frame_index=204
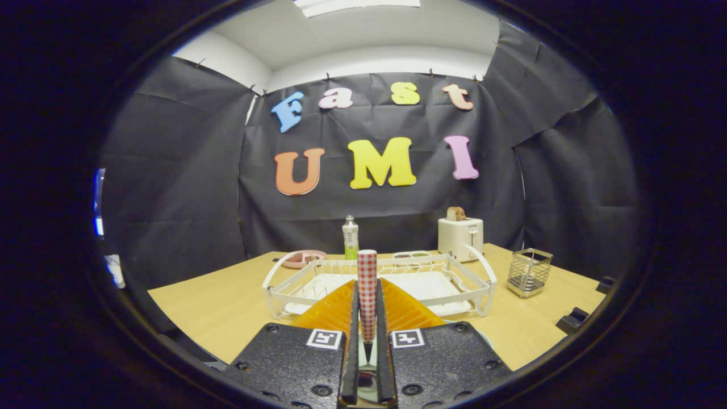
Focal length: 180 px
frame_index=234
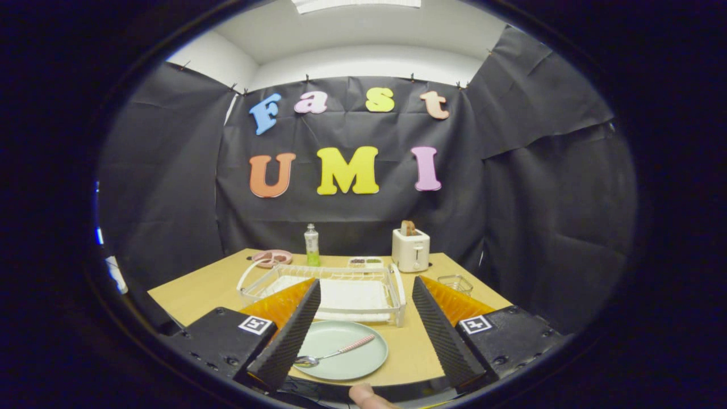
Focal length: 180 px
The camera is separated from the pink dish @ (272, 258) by 76.0cm.
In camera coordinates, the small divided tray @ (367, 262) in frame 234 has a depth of 77.6cm.
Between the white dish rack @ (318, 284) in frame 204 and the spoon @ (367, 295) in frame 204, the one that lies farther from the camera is the white dish rack.
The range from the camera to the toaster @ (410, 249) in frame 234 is 67.5cm.
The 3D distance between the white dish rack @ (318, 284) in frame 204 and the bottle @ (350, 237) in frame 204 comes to 26.7cm.
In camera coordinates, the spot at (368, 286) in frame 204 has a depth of 12.0cm.
